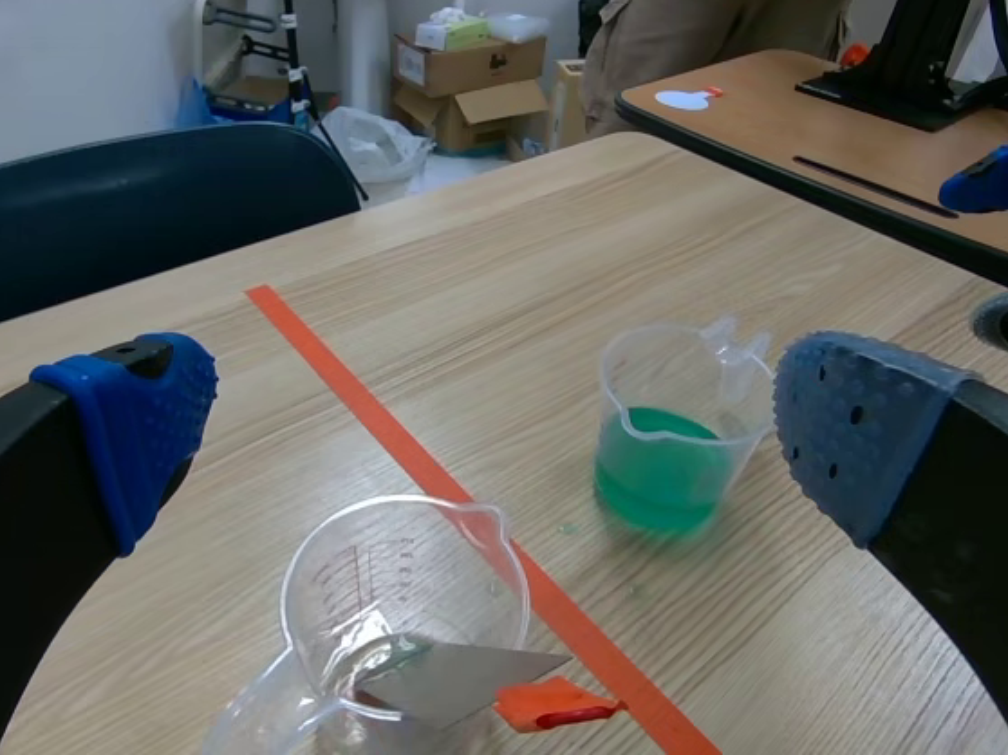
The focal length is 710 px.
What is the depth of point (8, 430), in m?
0.077
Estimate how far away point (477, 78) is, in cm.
235.7
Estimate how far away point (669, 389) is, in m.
0.410
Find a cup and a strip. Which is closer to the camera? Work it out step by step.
Cup: pixel (689, 410), depth ≈ 41.4 cm
Strip: pixel (555, 609), depth ≈ 35.6 cm
Depths: 35.6 < 41.4
Closer to the camera: strip
